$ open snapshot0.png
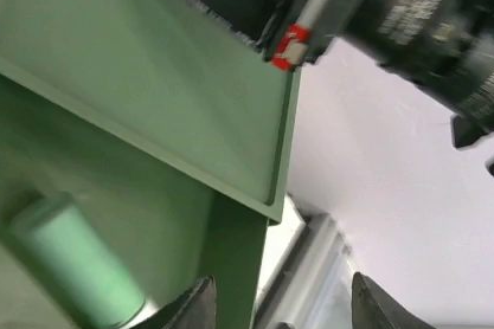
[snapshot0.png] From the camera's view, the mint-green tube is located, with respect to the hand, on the left.
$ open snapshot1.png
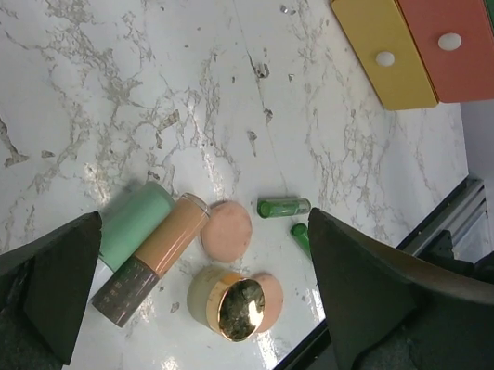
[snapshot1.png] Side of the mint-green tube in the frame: left.
